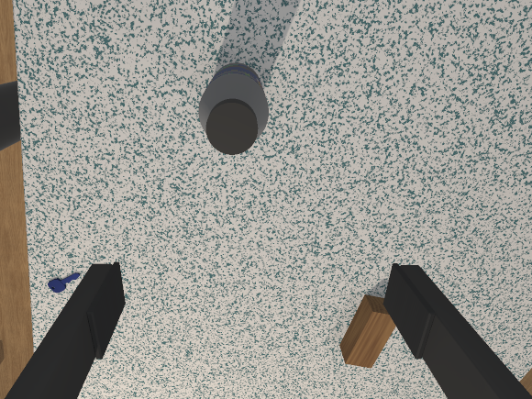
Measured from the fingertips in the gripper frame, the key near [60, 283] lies 222 millimeters left, 179 millimeters down and 254 millimeters forward.
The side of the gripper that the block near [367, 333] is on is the right.
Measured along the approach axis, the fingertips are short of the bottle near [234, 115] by 92 millimeters.
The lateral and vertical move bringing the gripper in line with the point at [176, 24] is 57 millimeters left and 102 millimeters up.
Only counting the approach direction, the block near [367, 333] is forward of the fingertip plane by 219 millimeters.
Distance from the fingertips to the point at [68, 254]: 355 millimeters.
